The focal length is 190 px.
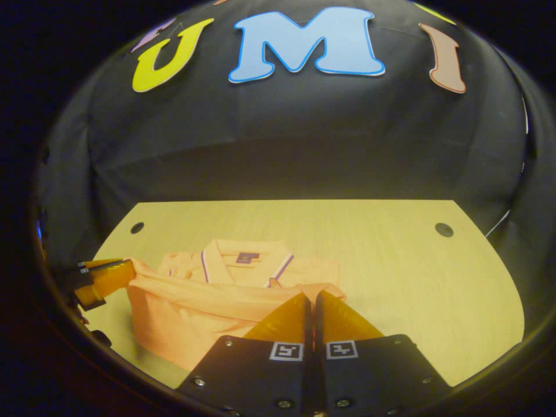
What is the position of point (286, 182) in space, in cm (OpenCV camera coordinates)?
(2.0, -7.6, 46.5)

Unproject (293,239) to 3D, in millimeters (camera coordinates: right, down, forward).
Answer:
(31, 70, 365)

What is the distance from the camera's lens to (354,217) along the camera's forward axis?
0.399 meters

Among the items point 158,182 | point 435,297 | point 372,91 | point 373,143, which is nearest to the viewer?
point 435,297

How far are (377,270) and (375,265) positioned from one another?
13 millimetres

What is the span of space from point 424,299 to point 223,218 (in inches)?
18.54

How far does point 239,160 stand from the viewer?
0.447 metres

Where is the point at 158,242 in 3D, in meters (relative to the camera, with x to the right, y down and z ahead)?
(-0.307, 0.091, 0.390)

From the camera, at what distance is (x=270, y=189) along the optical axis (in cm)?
48.4

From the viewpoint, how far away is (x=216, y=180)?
0.492 m

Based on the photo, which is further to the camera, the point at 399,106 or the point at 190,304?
the point at 399,106

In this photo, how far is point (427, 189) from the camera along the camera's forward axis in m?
0.406

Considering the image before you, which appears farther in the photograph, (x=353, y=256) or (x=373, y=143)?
(x=373, y=143)

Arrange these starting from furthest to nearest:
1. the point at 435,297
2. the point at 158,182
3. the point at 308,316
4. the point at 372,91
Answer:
the point at 158,182
the point at 372,91
the point at 435,297
the point at 308,316

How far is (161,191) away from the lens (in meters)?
0.539

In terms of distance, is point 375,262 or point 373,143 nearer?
point 375,262

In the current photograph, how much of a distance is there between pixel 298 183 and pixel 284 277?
0.273 metres

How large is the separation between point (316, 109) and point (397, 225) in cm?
35.0

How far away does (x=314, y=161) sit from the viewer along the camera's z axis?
16.60 inches

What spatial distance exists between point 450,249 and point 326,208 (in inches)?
12.77

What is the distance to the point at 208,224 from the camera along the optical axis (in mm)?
433

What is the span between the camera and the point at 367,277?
0.261 m

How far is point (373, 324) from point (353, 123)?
442mm
